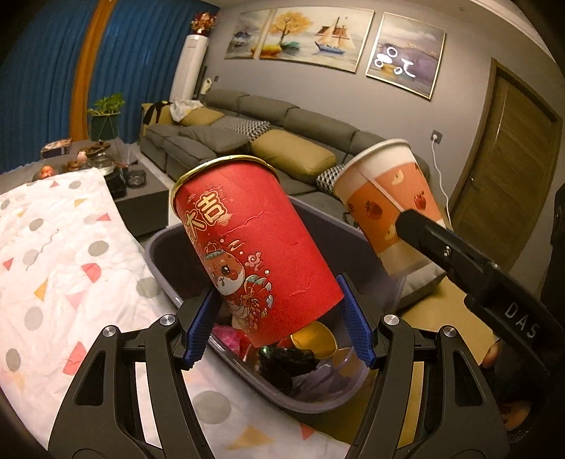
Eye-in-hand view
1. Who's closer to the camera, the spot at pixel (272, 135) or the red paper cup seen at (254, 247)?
The red paper cup seen at (254, 247)
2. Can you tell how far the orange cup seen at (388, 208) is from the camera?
11.8 cm
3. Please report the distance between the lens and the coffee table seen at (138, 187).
77.5 cm
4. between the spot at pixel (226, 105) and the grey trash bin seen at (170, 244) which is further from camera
The spot at pixel (226, 105)
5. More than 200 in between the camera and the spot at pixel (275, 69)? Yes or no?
No
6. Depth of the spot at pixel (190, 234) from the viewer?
9.2 cm
